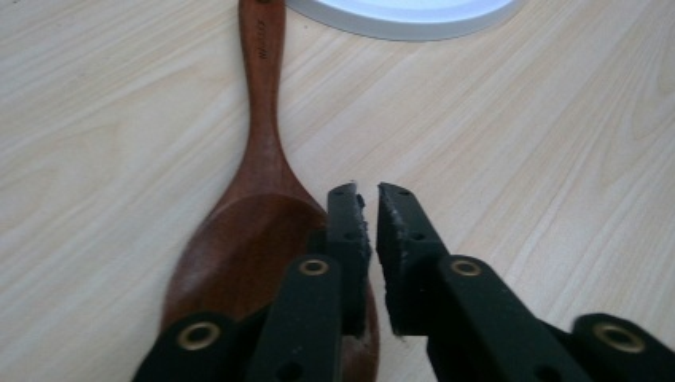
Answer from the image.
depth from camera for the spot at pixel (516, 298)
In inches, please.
roughly 2.4 inches
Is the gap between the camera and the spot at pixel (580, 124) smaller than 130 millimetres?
no
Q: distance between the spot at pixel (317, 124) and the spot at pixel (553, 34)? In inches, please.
roughly 6.3 inches
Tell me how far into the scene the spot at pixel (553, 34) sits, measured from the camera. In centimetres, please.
roughly 20.6 centimetres
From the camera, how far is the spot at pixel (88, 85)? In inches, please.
roughly 6.2 inches
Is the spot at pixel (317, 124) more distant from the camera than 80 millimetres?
yes
